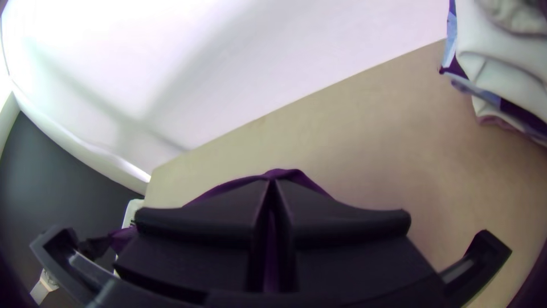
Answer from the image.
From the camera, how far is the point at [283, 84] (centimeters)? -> That's 39.2 cm.
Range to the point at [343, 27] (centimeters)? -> 27.5 cm, roughly.
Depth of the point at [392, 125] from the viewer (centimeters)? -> Roughly 17.0 cm.
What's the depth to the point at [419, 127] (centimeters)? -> 14.9 cm.
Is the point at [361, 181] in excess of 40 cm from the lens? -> No
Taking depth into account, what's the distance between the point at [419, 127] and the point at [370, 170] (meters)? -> roughly 0.064 m
